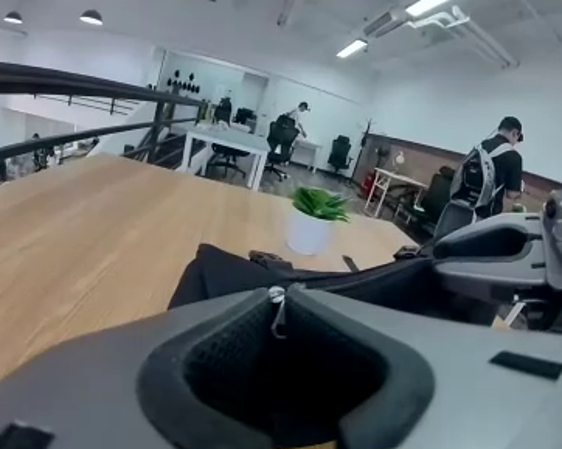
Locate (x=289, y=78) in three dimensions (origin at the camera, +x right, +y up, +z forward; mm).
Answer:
(218, 3483, 4900)

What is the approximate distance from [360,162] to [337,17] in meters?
3.20

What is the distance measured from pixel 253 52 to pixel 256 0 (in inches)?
48.00

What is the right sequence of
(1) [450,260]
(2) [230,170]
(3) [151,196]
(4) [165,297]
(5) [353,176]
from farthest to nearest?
(5) [353,176], (2) [230,170], (3) [151,196], (4) [165,297], (1) [450,260]

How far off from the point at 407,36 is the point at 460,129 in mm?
1722

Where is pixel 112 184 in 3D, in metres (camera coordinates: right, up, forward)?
(-0.448, 0.091, 0.535)

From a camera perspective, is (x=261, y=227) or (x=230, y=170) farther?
(x=230, y=170)

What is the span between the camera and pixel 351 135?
527.8cm

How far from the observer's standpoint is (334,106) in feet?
16.75

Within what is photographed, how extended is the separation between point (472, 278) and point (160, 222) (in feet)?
1.67

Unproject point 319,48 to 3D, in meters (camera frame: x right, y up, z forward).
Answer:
(0.949, 4.166, 4.578)

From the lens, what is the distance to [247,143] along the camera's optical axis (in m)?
2.17

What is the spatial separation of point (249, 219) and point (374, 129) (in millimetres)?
5171

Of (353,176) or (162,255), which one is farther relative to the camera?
(353,176)

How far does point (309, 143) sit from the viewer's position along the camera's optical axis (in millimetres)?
5423

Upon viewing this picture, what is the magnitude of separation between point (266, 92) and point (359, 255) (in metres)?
5.55

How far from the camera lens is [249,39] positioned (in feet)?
14.50

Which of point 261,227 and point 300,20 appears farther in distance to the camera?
point 300,20

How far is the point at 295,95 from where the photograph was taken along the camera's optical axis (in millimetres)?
5082

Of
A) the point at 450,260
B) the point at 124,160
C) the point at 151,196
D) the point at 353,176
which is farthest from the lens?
the point at 353,176

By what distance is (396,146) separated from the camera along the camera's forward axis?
4.12 meters

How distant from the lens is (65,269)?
10.73 inches

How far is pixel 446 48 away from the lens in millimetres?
2588
